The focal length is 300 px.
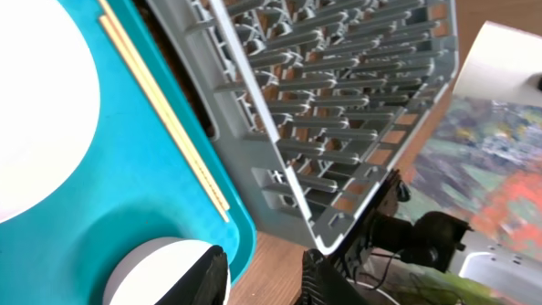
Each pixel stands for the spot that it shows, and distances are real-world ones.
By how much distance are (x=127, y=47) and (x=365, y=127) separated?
38.6 centimetres

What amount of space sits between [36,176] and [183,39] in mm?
153

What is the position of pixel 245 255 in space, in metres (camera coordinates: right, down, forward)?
(-0.032, 0.128, 0.369)

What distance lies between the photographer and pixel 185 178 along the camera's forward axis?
310 millimetres

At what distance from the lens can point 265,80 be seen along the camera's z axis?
0.338 meters

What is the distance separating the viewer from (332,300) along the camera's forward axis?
0.061 metres

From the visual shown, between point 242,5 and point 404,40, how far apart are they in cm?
36.3

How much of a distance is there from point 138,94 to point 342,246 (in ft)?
1.328

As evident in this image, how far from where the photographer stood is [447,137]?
0.980 m

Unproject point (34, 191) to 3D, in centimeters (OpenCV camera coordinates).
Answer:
(-17.2, 2.8, 21.0)

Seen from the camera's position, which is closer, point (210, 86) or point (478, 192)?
point (210, 86)

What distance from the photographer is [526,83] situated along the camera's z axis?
29.0 cm

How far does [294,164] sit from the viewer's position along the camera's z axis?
42.7 cm

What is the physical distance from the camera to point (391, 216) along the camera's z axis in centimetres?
55.6

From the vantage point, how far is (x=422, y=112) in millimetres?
492

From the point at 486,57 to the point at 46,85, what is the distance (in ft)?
1.282

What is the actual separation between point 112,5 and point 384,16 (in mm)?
382

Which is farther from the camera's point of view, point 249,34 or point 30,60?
point 249,34

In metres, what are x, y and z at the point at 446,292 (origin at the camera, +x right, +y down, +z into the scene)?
(0.793, 0.633, 1.336)

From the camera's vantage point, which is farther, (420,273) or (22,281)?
(420,273)

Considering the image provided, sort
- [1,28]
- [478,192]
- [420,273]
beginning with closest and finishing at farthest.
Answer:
[1,28] → [478,192] → [420,273]

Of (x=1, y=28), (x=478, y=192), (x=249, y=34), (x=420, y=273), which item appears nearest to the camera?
(x=1, y=28)

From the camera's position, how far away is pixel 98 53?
0.242 m
